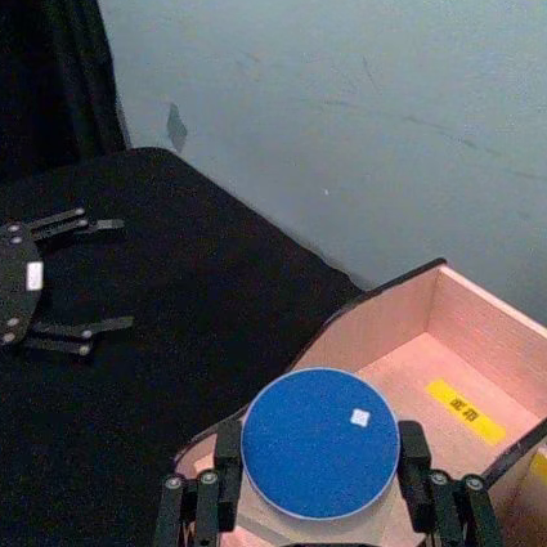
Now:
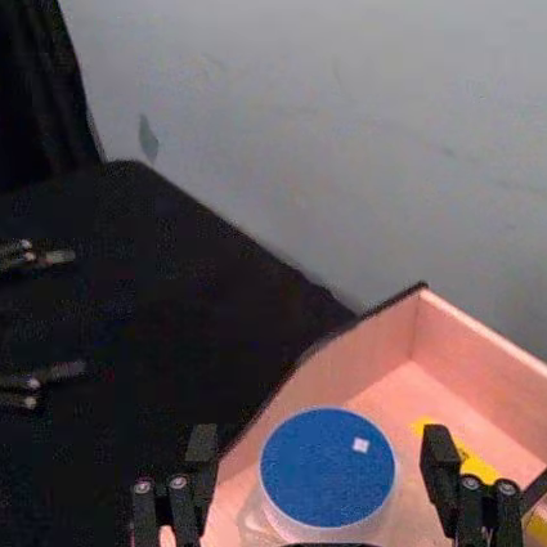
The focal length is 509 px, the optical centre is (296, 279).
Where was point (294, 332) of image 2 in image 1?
[314, 311]
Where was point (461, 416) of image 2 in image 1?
[470, 378]
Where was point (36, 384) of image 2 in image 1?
[89, 334]
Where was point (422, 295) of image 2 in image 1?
[441, 269]
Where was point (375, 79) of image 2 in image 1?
[402, 74]
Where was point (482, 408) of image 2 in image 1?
[491, 374]
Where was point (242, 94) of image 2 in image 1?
[273, 86]
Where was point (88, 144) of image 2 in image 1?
[115, 132]
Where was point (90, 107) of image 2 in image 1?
[120, 96]
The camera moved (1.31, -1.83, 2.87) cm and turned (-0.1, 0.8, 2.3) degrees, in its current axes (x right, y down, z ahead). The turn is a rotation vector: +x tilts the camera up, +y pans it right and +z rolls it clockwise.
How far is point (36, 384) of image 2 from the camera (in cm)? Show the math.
Same point in image 1: (89, 334)
Lens distortion: small
Without the rotation = (89, 334) rotated by (0.1, -0.8, -2.3) degrees = (83, 342)
Parallax in x = 83 − 36 = 47 px
Pixels from centre = 83 − 296 = -213 px
Depth = (focal length × move right − pixels from centre × move ahead) / parallax = (509 × 1.31 − (-213) × 2.87) / 47 = (666.79 − (-611.31)) / 47 = 1278.1 / 47 = 27.2 cm
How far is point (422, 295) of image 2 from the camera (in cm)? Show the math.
Same point in image 1: (441, 269)
Lens distortion: small
Without the rotation = (441, 269) rotated by (0.1, -0.8, -2.3) degrees = (433, 263)
Parallax in y = 263 − 295 = -32 px
Pixels from centre = 263 − 279 = -16 px
Depth = (focal length × move down − pixels from centre × move ahead) / parallax = (509 × (-1.83) − (-16) × 2.87) / (-32) = (-931.47 − (-45.92)) / (-32) = -885.55 / (-32) = 27.7 cm
